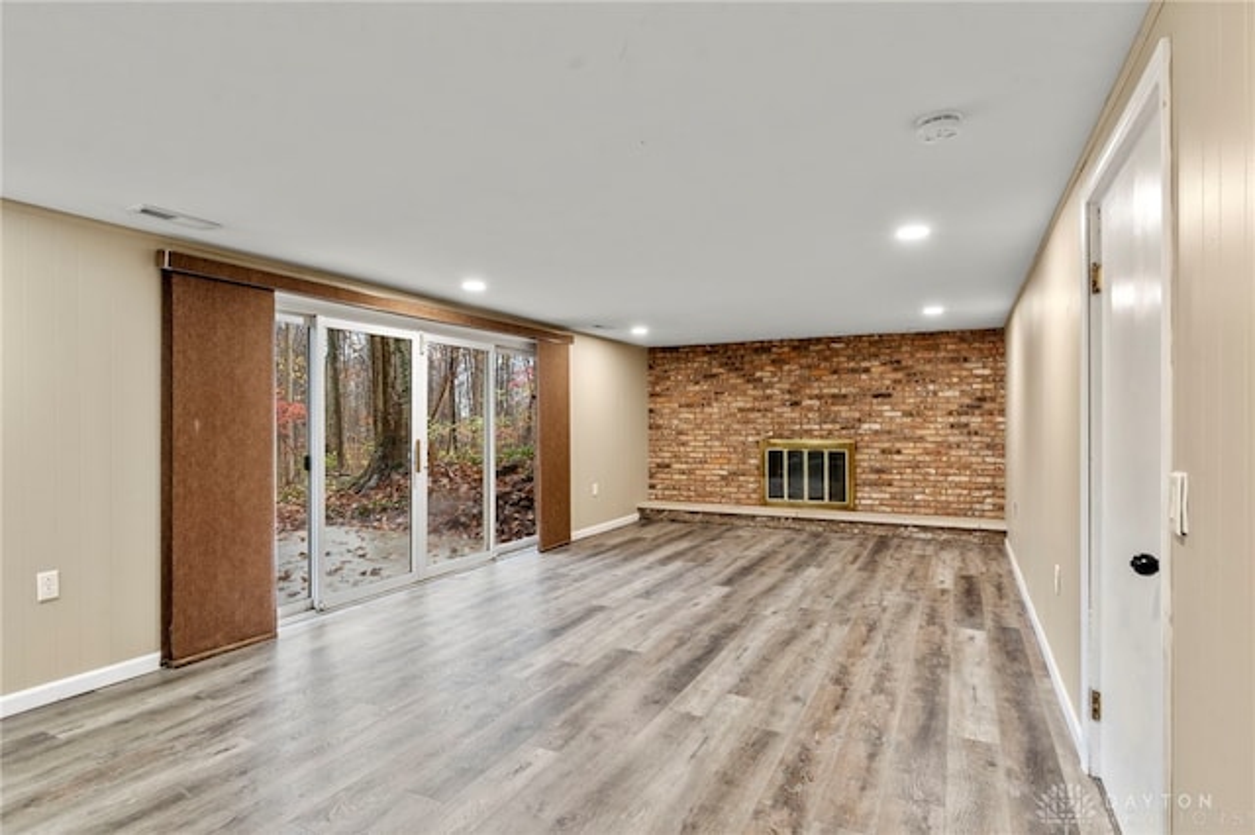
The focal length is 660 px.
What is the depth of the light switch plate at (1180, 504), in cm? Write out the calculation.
Opposite edges: (1178, 471), (1179, 537)
Real size ≈ 13.2 cm
Size in the image = √((1179 - 1178)² + (537 - 471)²) = 66 px
Distance from the camera = focal length · real size / size in the image = 660 · 13.2 / 66 = 132.0 cm
